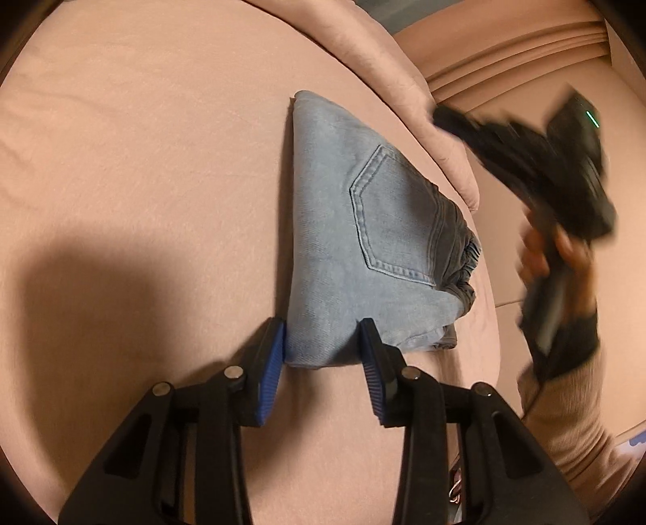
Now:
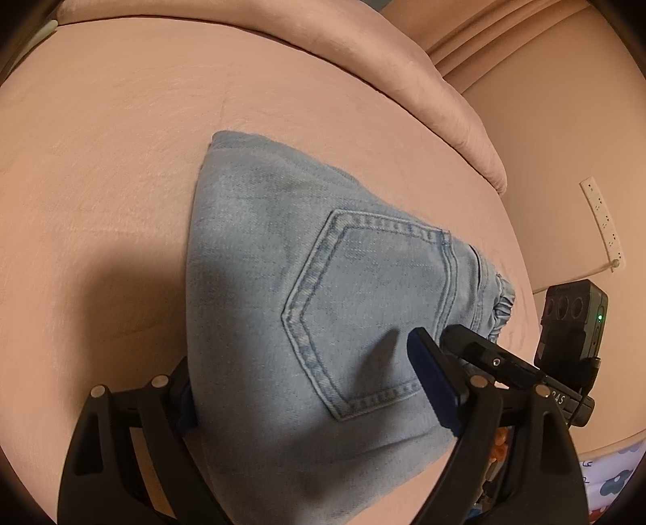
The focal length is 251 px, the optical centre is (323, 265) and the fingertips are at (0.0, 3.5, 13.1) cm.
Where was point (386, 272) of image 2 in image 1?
[406, 188]
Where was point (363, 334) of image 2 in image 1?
[392, 220]
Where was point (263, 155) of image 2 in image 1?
[339, 106]
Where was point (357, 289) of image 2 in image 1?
[391, 192]
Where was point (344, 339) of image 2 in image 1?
[380, 219]
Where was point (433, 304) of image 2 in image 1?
[430, 224]
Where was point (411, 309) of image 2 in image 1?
[419, 221]
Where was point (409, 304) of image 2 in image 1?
[418, 215]
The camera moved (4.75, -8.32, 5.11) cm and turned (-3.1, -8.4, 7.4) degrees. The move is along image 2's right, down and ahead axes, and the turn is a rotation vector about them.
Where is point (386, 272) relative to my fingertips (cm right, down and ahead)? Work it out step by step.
Match in image 1: (406, 188)
Lens distortion: too large to triangulate
Depth: about 12.5 cm
Right of the camera = (x - centre x) * depth / focal length = (386 - 323) * 12.5 / 251 = 3.1 cm
Down from the camera = (y - centre y) * depth / focal length = (272 - 265) * 12.5 / 251 = 0.3 cm
From the fingertips = (right, down, depth) - fingertips = (3.1, 0.3, 12.5) - (0.0, 3.5, 13.1) = (3.1, -3.2, -0.6) cm
Between the fingers? no
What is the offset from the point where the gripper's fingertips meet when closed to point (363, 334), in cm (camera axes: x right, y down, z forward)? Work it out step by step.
Match in image 1: (392, 220)
Lens distortion: small
With the camera's turn undone = (392, 220) rotated by (3.1, 8.4, -7.4) degrees = (427, 192)
Disparity in y = 192 - 334 = -142 px
Pixels from centre = 192 - 265 = -73 px
Depth = (focal length * move down - pixels from centre * move ahead) / disparity = (251 * (-8.32) - (-73) * 5.11) / (-142) = (-2088.32 - (-373.03)) / (-142) = -1715.29 / (-142) = 12.1 cm
Right of the camera = (x - centre x) * depth / focal length = (363 - 323) * 12.1 / 251 = 1.9 cm
Down from the camera = (y - centre y) * depth / focal length = (334 - 265) * 12.1 / 251 = 3.3 cm
From the fingertips = (right, down, depth) - fingertips = (1.9, 3.3, 12.1) - (0.0, 3.5, 13.1) = (1.9, -0.2, -1.0) cm
Between the fingers? maybe
